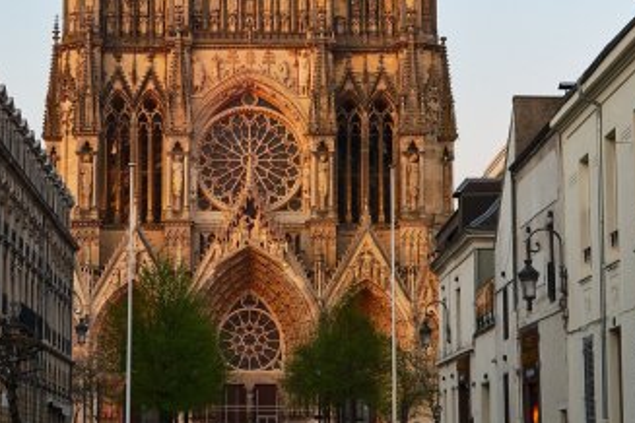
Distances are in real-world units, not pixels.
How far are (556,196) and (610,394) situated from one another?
19.9 ft

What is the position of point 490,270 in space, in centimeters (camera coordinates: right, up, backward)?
(465, -159, -5372)

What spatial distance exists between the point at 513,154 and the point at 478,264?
9.68 m

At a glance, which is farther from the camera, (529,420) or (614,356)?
(529,420)

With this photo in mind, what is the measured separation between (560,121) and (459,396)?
24.8 meters

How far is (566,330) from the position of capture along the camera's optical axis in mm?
37526

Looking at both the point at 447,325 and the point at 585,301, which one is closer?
the point at 585,301

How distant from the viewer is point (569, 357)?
1455 inches

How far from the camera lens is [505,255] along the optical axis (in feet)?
151

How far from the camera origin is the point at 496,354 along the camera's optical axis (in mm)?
48990

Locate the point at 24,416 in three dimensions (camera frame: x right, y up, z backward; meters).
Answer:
(-11.54, -8.07, -77.87)

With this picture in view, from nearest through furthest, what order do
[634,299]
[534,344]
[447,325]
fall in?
[634,299] < [534,344] < [447,325]

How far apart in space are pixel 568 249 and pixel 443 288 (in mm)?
27753

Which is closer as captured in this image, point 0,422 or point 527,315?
point 527,315

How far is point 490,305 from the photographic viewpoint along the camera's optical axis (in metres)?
50.2

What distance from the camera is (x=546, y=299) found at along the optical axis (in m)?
39.9

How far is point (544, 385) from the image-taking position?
131 feet

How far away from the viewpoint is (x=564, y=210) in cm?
3690

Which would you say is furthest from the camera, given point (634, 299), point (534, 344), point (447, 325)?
point (447, 325)

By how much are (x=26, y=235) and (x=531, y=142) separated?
41.5m

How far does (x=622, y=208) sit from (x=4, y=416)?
1788 inches

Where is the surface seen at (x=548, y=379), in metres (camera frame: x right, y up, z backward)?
(4.57, -3.32, -39.60)

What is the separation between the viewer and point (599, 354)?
3391 cm
